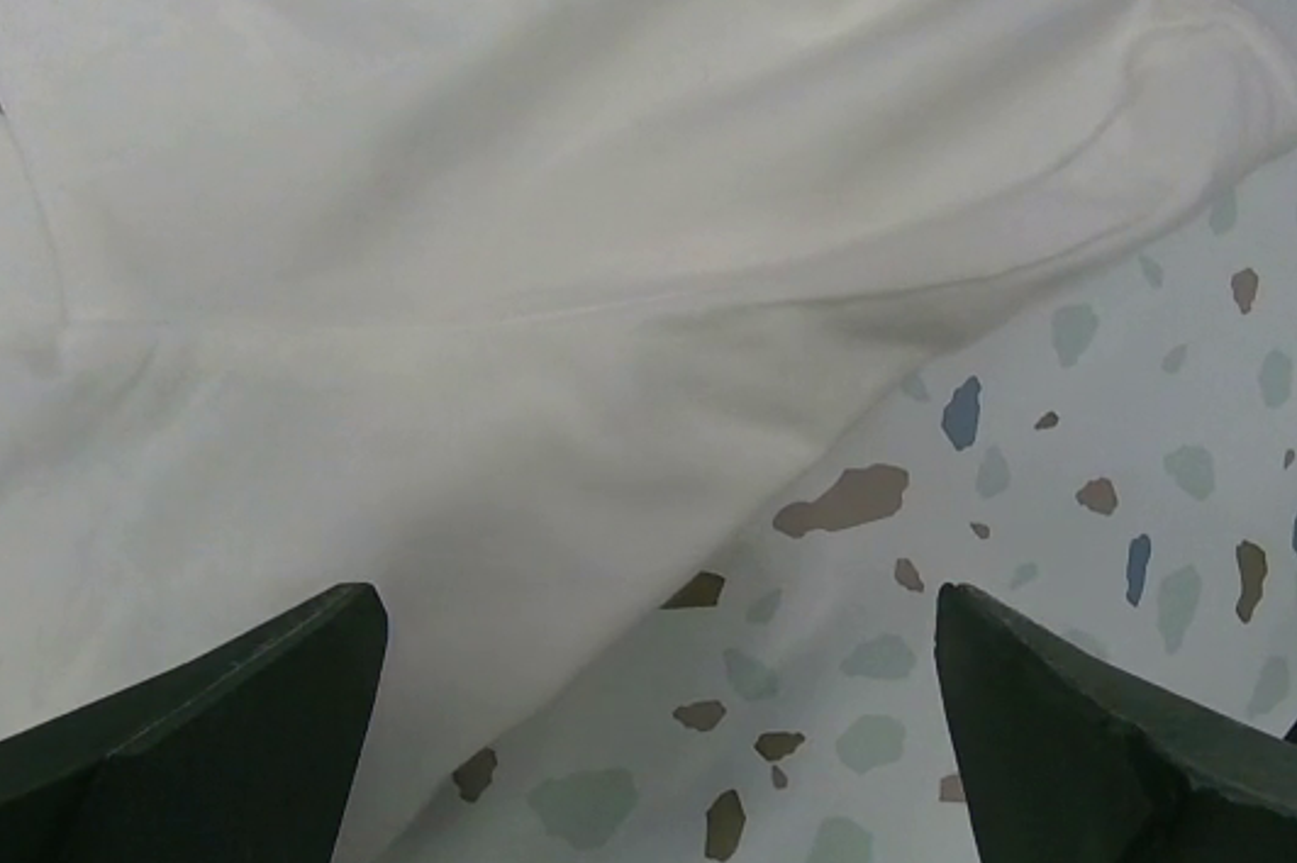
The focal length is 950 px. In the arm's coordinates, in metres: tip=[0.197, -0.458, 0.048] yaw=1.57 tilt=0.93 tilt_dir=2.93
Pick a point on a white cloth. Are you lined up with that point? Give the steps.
White cloth: at (505, 203)
Spot straight below the gripper: (612, 587)
Error right in the image ≈ -0.021 m
Error up in the image ≈ 0.071 m
Image right, in the arm's axes = (cos(yaw), sin(yaw)) = (cos(1.57), sin(1.57)) = (0.001, 1.000)
Image up, in the arm's axes = (-sin(yaw), cos(yaw)) = (-1.000, 0.001)
Move = error right · image right + error up · image up = -0.021 · (0.001, 1.000) + 0.071 · (-1.000, 0.001) = (-0.071, -0.021) m
Goal = tip + move = (0.197, -0.458) + (-0.071, -0.021) = (0.126, -0.479) m
Length of the move = √((-0.071)² + (-0.021)²) = 0.074 m
Lined up (within 0.02 m)? 0.074 ≥ 0.02, so no
